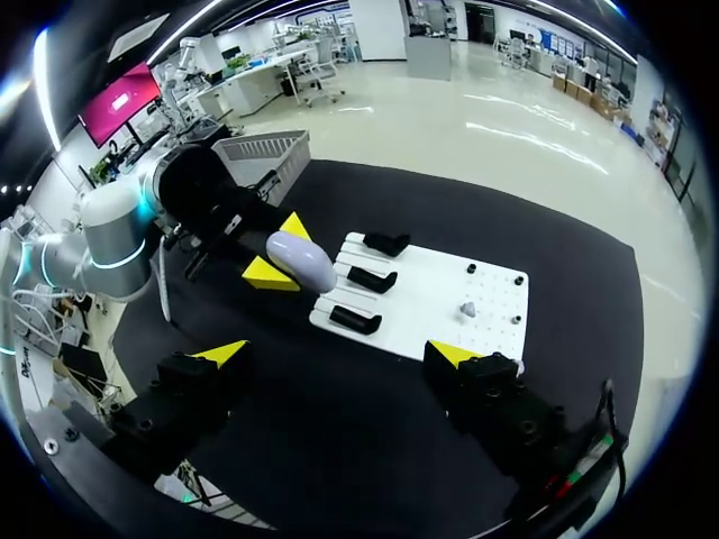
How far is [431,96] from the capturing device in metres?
2.312

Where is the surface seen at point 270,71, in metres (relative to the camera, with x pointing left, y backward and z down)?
(1.247, -2.823, -3.150)

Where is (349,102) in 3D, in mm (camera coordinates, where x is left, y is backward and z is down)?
(-50, -2482, -1989)

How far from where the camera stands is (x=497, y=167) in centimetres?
146.7

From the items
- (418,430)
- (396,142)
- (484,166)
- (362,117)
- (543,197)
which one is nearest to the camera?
(418,430)

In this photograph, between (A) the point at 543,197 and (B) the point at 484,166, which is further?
(B) the point at 484,166

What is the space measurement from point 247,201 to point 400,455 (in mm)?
324

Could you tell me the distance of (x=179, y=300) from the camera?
0.385 meters

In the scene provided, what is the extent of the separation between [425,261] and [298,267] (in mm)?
234

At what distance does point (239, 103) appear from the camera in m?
2.856

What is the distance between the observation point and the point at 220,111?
322.7 cm

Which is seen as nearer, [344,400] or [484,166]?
[344,400]

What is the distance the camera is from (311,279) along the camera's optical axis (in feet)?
0.488

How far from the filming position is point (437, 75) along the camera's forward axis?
2.631 meters

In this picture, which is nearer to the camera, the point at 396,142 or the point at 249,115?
the point at 396,142

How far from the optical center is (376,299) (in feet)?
1.034

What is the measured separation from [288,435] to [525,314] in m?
0.358

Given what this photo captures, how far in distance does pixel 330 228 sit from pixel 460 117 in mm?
2433

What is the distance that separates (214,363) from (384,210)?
14.57 inches

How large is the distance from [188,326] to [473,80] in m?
4.494

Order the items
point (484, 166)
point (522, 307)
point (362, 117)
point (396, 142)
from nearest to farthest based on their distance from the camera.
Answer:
point (522, 307) → point (484, 166) → point (396, 142) → point (362, 117)

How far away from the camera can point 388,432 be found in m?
0.227

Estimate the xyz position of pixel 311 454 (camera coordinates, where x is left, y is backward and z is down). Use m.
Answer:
(0.043, -0.225, 0.242)
